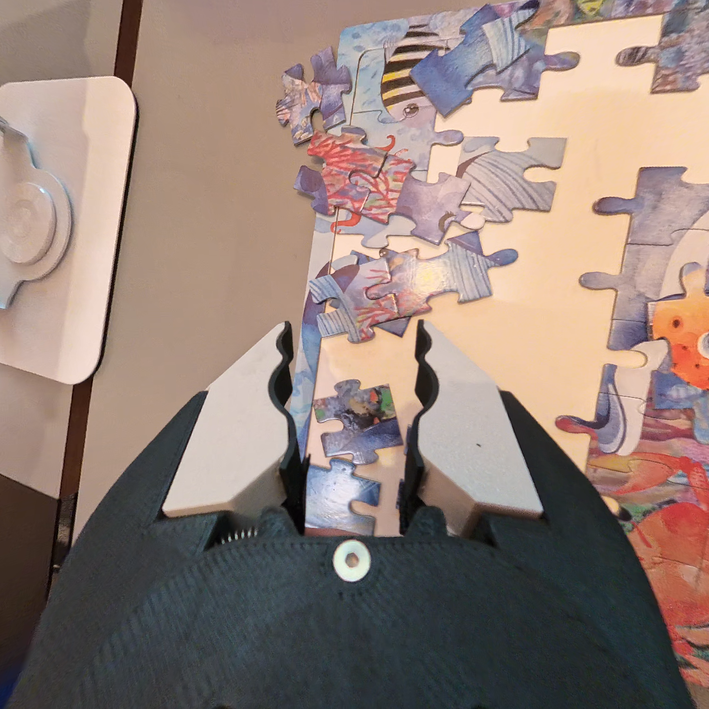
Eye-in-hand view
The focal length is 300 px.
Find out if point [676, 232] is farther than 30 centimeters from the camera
No
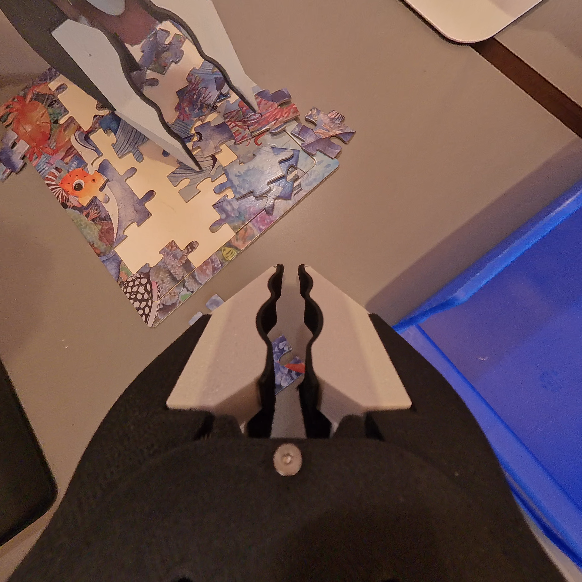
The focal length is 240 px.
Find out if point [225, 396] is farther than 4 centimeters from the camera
Yes
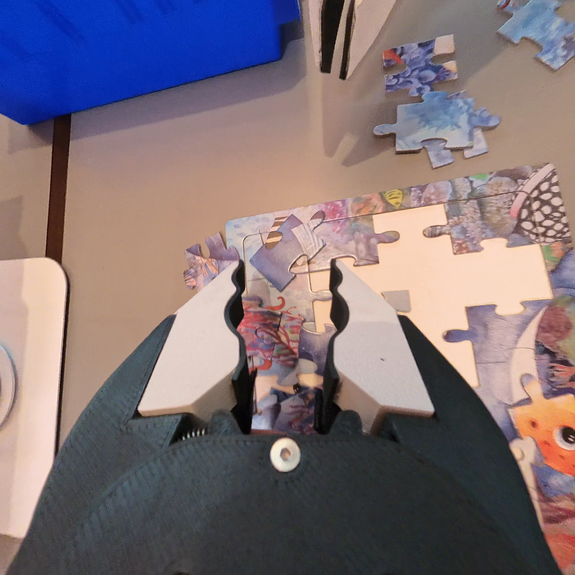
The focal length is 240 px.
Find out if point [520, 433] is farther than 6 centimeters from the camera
Yes
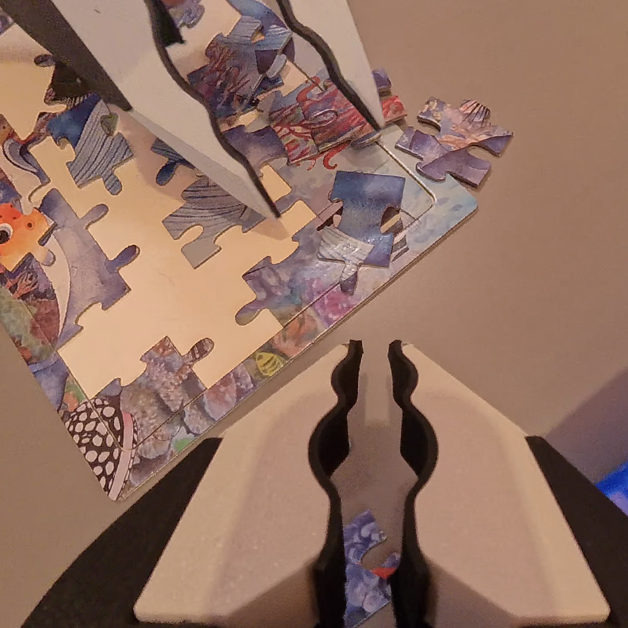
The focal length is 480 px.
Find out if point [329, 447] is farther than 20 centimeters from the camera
No
